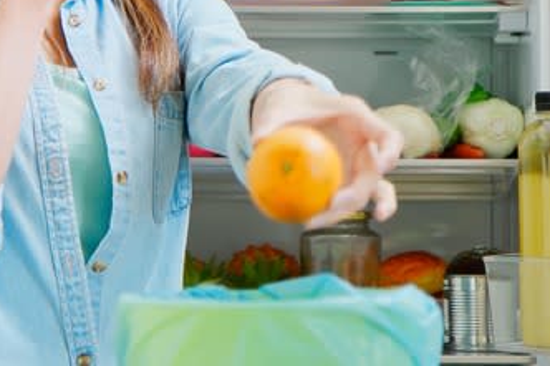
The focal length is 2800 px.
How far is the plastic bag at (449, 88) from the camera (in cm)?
388.0
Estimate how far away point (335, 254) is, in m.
3.773
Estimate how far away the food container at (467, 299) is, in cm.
366.5
